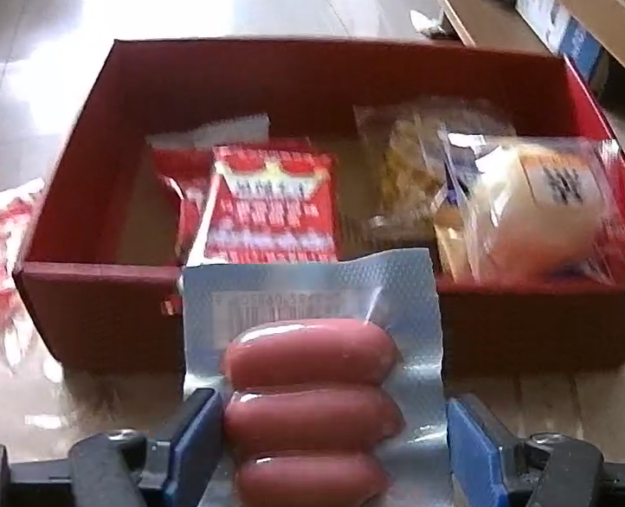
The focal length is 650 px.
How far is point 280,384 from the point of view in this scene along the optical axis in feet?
0.498

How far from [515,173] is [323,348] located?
0.494 ft

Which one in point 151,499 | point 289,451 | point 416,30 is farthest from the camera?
point 416,30

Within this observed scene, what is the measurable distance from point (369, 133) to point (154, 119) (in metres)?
0.129

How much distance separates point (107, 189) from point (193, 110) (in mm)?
74

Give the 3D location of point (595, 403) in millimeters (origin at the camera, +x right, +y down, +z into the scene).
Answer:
(136, 72, 284)

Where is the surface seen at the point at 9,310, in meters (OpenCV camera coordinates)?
(-0.152, 0.028, 0.299)

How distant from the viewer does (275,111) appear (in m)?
0.379

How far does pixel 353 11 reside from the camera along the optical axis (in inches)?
43.96

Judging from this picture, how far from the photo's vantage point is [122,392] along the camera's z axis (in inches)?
10.85

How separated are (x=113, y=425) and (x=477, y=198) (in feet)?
0.610

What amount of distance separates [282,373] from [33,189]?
0.263m

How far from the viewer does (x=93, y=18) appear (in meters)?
1.065

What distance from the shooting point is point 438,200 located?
31.1cm

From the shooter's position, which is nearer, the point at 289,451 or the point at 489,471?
the point at 489,471

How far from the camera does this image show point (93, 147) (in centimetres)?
31.6

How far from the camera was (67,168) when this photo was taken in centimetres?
28.2

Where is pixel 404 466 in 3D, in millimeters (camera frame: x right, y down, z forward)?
(21, 50, 145)

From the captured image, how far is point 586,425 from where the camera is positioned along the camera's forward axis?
276mm

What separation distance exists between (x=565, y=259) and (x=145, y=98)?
0.251 metres

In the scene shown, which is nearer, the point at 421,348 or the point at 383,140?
the point at 421,348

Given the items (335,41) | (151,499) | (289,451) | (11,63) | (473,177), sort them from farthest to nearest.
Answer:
(11,63) > (335,41) > (473,177) > (289,451) > (151,499)
